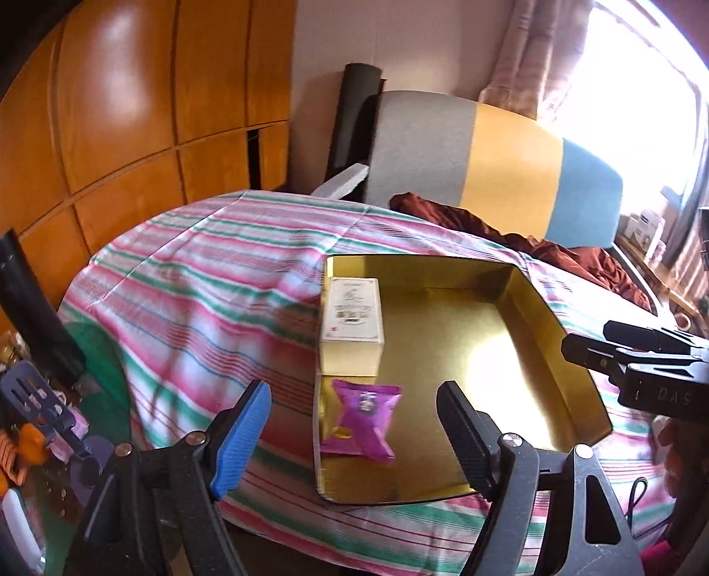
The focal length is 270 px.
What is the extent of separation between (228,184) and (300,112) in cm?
59.1

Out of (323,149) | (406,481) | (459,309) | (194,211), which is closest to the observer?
(406,481)

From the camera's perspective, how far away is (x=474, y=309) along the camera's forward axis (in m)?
0.341

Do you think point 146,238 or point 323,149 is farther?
point 323,149

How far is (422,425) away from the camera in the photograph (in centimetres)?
22.3

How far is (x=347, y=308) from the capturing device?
25.8cm

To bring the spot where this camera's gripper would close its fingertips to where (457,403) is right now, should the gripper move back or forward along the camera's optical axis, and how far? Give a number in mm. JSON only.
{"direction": "back", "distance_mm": 39}

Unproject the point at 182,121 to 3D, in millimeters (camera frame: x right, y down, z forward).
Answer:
(-528, -585, 566)

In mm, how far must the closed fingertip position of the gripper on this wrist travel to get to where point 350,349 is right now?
100

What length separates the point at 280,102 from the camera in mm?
993

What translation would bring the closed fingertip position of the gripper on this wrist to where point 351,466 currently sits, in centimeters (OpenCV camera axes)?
(-0.1, 9.2, 6.3)

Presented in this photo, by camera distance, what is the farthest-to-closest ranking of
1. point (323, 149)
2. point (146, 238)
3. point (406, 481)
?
1. point (323, 149)
2. point (146, 238)
3. point (406, 481)

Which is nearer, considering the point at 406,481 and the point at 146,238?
the point at 406,481

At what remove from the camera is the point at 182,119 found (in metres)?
0.561

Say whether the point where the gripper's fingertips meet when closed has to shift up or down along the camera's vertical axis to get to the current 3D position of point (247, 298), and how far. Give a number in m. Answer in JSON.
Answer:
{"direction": "up", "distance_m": 0.049}

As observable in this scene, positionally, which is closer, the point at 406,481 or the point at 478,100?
the point at 406,481

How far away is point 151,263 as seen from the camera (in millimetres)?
391

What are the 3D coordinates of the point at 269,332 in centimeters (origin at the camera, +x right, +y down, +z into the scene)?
(-9.3, 2.6, 29.4)

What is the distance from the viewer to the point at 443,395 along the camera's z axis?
0.337ft

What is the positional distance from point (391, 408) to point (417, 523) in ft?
0.324

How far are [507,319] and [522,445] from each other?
312 mm

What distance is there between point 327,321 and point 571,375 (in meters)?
0.278

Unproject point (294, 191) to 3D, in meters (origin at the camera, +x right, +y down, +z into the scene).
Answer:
(-0.323, -0.648, 1.373)

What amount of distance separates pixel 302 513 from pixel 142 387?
201mm

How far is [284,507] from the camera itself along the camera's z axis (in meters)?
0.163

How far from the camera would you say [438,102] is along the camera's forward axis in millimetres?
778

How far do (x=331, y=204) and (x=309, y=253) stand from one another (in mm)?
222
